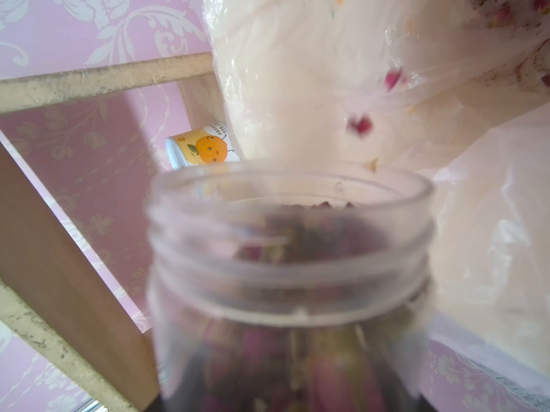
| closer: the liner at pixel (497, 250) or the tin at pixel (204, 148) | The liner. |
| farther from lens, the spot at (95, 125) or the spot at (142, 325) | The spot at (142, 325). |
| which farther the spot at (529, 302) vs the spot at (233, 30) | The spot at (233, 30). |
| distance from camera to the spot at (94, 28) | 304 mm. |
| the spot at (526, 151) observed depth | 69 mm. |
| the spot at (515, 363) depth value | 64 mm. |
